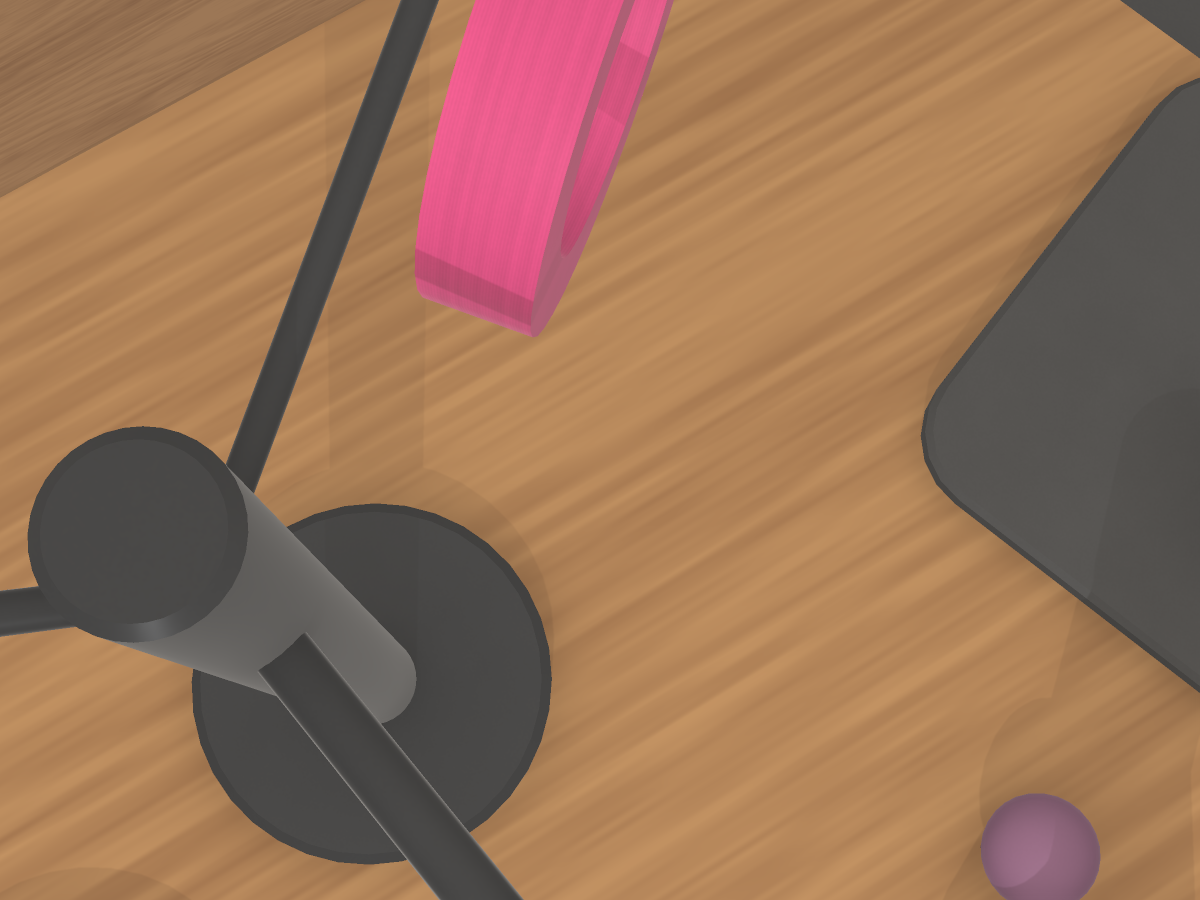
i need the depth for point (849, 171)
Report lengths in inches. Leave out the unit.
21.2
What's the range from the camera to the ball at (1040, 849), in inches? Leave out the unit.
18.4
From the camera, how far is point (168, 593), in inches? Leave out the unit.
7.7
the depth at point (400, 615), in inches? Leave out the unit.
19.4
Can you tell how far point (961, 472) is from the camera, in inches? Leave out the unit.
20.1
